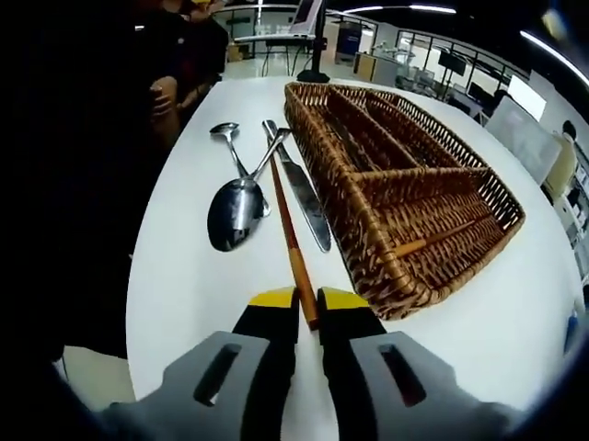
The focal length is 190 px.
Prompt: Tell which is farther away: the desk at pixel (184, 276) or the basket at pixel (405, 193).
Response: The basket.

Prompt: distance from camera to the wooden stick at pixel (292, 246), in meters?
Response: About 0.144 m.

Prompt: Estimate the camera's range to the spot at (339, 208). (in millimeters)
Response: About 144 mm.

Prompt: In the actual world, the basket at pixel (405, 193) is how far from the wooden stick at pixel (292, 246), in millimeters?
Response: About 113 mm.

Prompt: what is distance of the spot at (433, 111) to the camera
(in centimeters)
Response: About 48.4 cm.

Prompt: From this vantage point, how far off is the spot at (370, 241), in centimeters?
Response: About 10.6 cm.

